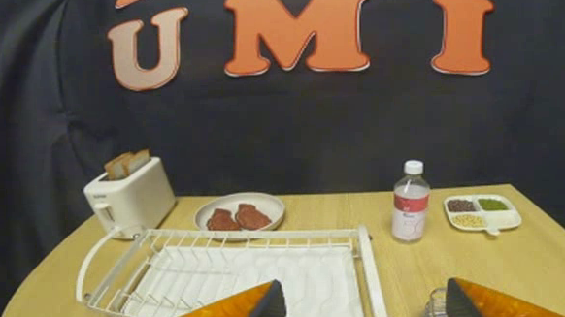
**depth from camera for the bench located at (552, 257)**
399 mm

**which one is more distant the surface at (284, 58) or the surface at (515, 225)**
The surface at (284, 58)

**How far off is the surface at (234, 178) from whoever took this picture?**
926 mm

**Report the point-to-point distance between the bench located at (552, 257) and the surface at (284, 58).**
780 mm

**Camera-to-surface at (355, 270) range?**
478 mm

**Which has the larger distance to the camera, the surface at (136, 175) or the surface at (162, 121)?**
The surface at (162, 121)

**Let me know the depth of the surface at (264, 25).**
726 mm

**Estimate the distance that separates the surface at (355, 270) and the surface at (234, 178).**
535 mm

